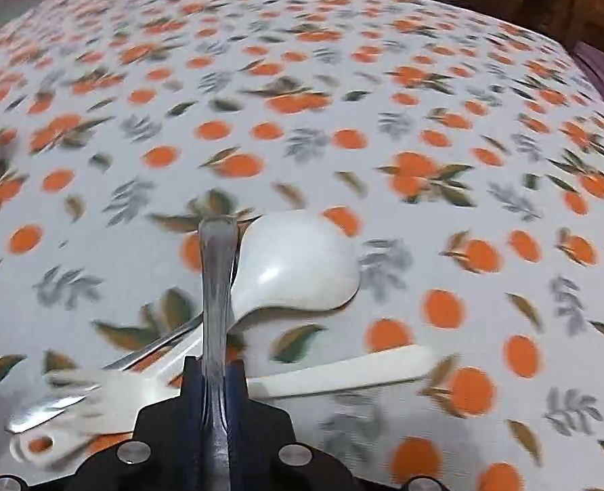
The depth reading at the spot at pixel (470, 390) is 16 cm.
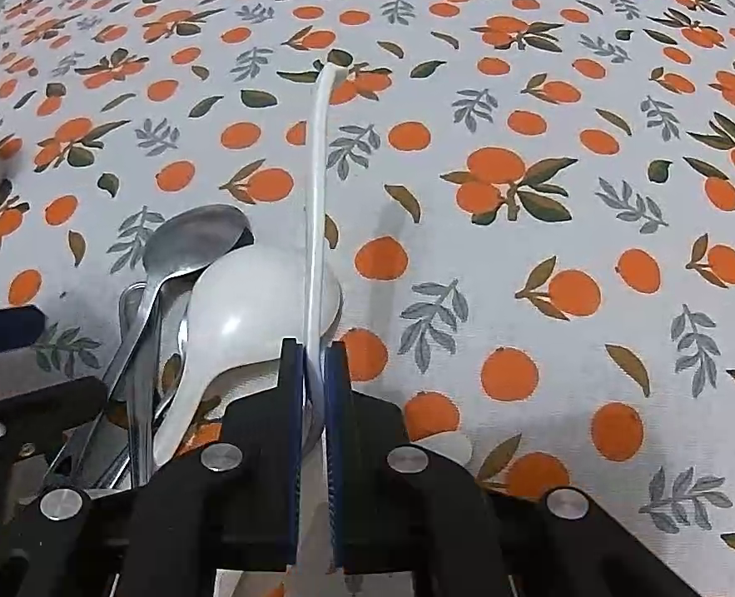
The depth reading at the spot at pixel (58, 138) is 27 cm.
